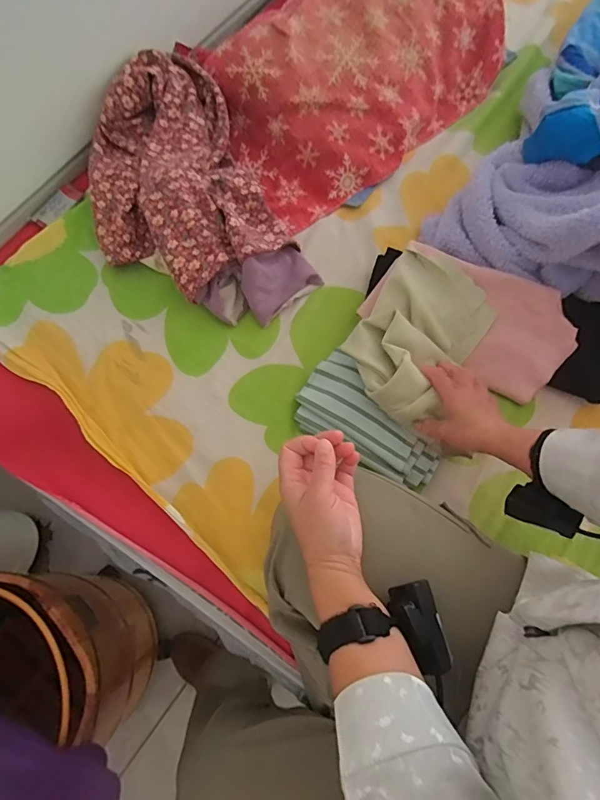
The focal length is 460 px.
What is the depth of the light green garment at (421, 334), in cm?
60.9
